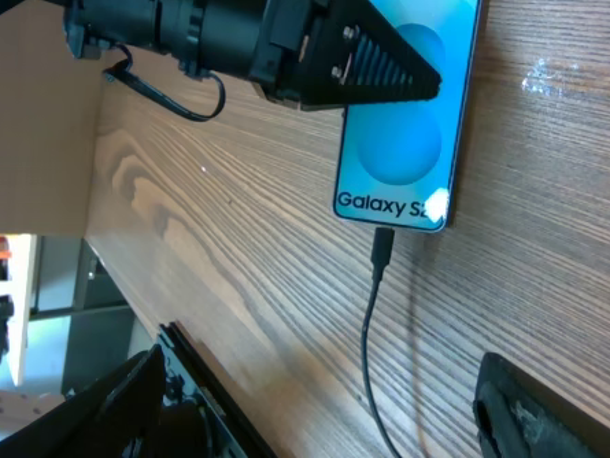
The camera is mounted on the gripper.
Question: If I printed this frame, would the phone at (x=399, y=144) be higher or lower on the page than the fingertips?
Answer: higher

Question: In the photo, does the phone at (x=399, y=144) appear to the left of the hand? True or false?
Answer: false

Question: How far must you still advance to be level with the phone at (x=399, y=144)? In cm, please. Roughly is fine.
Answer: 18 centimeters

